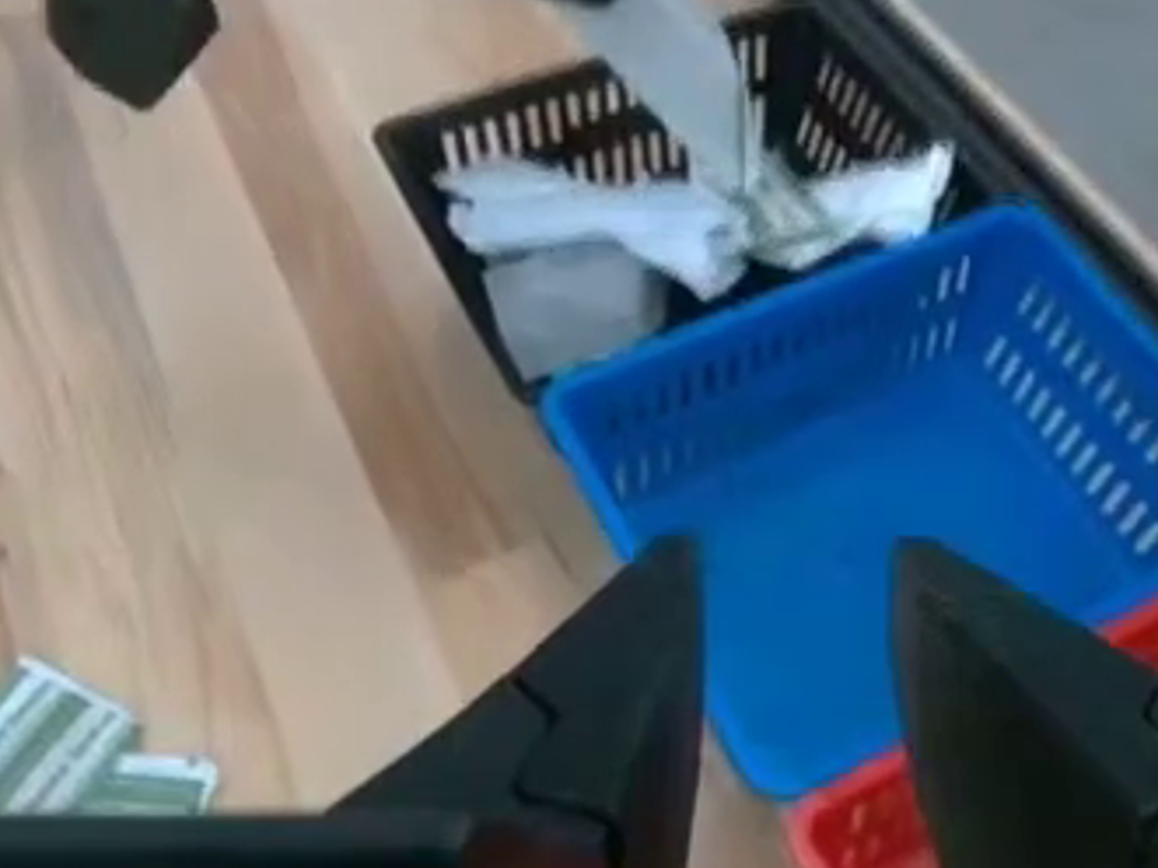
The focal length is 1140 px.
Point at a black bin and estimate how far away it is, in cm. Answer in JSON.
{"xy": [568, 120], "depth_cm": 35.9}
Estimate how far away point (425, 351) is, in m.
0.353
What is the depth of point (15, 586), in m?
0.300
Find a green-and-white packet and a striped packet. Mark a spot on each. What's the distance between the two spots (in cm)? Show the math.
Green-and-white packet: pixel (155, 782), depth ≈ 27.3 cm
Striped packet: pixel (47, 736), depth ≈ 27.8 cm
Difference across the image ≈ 3.0 cm
Depth difference = 27.8 - 27.3 = 0.5 cm
Distance = √(difference across the image² + depth difference²) = √(3.0² + 0.5²) = 3.0 cm
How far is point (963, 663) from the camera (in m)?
0.084
